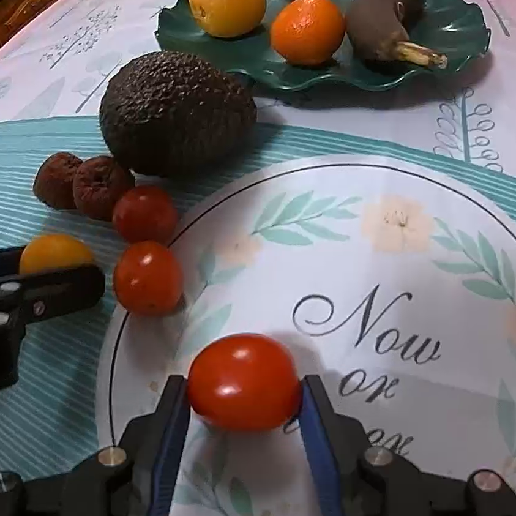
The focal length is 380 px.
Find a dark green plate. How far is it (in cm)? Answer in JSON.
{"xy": [450, 28], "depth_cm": 18.3}
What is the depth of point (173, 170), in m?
0.156
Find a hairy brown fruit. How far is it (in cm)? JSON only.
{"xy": [52, 182], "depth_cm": 16.6}
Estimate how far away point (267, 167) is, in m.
0.173
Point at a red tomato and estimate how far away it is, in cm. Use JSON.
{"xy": [243, 384], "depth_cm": 10.6}
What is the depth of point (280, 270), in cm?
14.9
